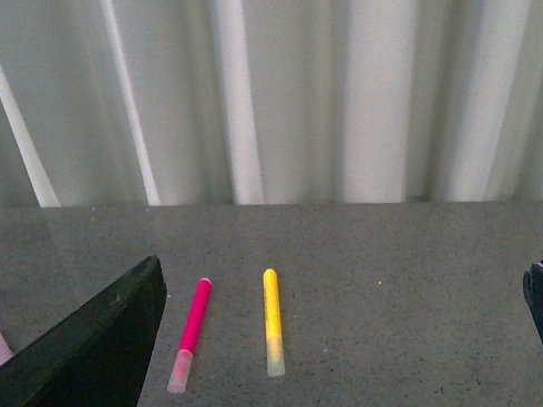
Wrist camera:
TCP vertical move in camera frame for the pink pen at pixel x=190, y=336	Down.
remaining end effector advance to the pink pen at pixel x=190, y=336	216 mm.
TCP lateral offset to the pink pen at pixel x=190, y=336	Left: 119 mm.
